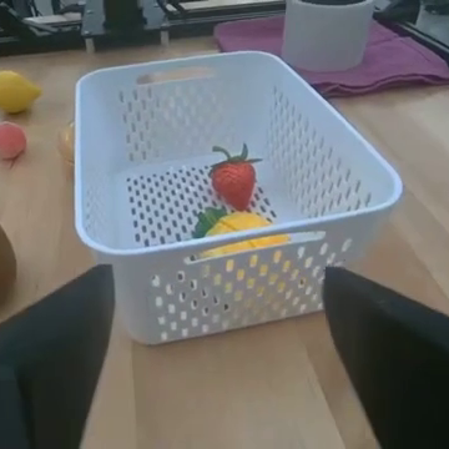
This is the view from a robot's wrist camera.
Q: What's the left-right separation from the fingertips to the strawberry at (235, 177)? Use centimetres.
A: right 2.5 cm
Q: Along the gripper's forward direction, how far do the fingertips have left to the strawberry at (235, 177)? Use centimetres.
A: 19.2 cm
